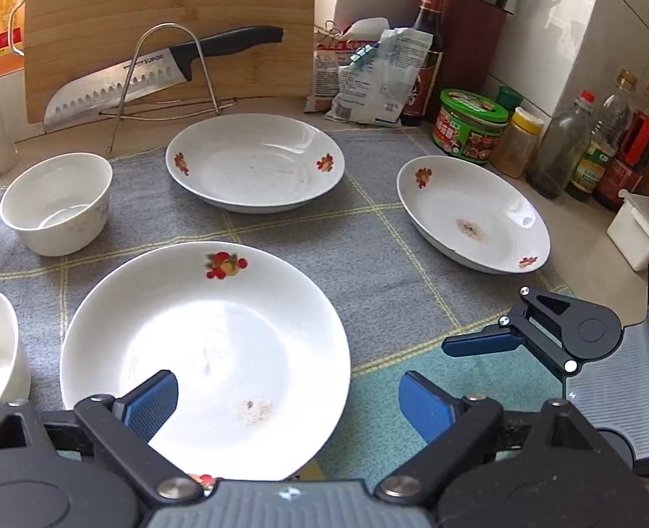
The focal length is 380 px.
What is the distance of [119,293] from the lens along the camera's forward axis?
239 mm

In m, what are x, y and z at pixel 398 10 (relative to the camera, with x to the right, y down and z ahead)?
(0.129, -0.413, 0.517)

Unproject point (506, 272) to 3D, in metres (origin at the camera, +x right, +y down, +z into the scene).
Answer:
(0.169, 0.006, 0.326)

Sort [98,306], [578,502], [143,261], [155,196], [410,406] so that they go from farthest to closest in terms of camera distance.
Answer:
[155,196] → [143,261] → [98,306] → [410,406] → [578,502]

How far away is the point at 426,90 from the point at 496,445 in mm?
540

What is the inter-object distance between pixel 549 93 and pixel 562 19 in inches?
4.86

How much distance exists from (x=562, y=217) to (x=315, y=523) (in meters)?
0.57

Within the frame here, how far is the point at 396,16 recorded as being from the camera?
0.52 m

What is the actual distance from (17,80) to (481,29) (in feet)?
2.18

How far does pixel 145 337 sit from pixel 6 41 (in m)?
0.44

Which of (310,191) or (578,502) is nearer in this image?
(578,502)

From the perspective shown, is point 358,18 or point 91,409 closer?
point 91,409

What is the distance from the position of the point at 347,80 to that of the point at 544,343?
422 millimetres

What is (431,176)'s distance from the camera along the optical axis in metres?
0.43

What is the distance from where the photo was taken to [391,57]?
18.40 inches

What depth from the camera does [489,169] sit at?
1.719ft

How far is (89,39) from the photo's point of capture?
0.32 m

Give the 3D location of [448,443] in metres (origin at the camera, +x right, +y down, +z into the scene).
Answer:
(0.028, 0.039, 0.075)

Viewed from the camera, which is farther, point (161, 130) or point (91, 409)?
point (161, 130)

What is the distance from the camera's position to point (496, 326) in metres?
0.24

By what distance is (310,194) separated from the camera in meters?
0.37

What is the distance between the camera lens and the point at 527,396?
0.890 feet

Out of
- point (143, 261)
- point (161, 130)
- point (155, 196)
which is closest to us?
point (143, 261)
